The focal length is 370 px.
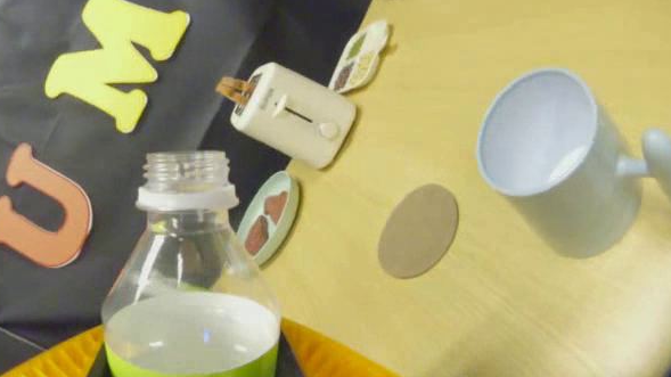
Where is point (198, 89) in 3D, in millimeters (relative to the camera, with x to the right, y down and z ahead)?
(-313, -274, 801)

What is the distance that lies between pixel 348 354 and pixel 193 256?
67mm

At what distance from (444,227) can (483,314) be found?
11.5 cm

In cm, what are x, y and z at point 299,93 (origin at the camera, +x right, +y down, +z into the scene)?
(-4.9, -16.3, 54.1)

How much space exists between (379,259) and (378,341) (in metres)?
0.107

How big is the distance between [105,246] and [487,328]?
88.8 cm

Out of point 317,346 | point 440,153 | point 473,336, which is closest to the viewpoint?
point 317,346

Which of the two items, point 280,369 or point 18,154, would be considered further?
point 18,154

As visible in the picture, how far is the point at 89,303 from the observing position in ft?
2.583

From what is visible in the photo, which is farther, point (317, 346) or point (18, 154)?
point (18, 154)

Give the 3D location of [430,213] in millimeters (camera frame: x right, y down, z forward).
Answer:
(101, 29, 374)

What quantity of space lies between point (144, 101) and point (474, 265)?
80.8 cm

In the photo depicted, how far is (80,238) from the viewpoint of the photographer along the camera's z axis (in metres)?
0.758

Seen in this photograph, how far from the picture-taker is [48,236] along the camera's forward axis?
72.8cm

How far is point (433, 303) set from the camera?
0.304 m

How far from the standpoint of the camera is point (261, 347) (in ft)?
0.341

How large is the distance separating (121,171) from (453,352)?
2.739 ft

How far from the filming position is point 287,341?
0.123m

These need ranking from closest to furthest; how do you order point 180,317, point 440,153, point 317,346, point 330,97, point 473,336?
point 180,317 → point 317,346 → point 473,336 → point 440,153 → point 330,97

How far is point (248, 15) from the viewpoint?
784mm

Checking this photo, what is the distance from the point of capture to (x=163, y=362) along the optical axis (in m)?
0.088

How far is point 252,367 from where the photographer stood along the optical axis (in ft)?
0.329

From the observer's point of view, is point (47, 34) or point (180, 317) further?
point (47, 34)
